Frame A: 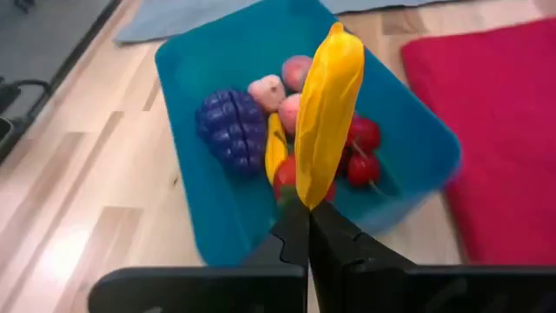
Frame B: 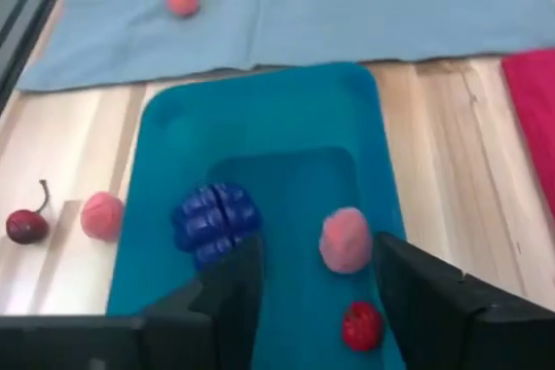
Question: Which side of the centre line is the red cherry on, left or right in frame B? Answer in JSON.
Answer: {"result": "left"}

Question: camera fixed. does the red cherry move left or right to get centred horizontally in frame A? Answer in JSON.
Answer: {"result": "left"}

